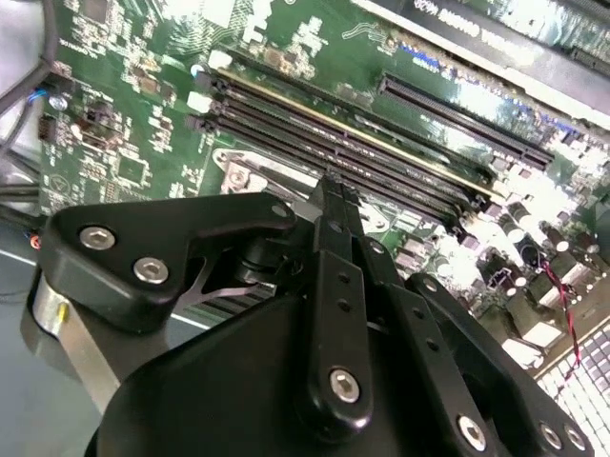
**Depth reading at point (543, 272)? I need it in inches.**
The depth is 8.5 inches.

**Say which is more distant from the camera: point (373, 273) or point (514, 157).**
Point (514, 157).

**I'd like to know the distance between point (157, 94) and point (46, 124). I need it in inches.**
Approximately 2.6 inches.

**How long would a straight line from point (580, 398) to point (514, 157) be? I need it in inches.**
The distance is about 4.9 inches.

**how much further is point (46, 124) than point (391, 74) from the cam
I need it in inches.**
My estimate is 1.1 inches.

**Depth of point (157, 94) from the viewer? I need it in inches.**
Somewhere near 7.4 inches.

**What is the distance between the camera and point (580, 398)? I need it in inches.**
Approximately 7.3 inches.

